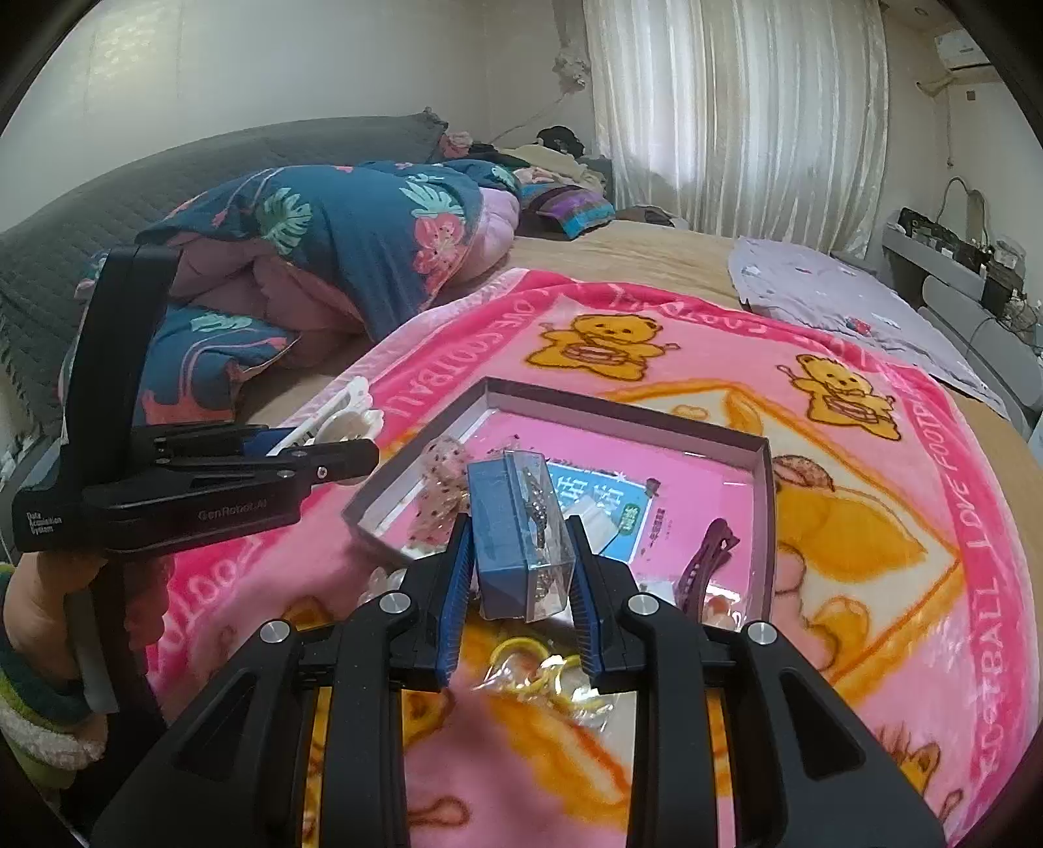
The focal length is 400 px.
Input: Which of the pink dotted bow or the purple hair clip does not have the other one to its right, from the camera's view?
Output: The purple hair clip
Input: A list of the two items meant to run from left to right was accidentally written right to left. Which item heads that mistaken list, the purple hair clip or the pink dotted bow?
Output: The purple hair clip
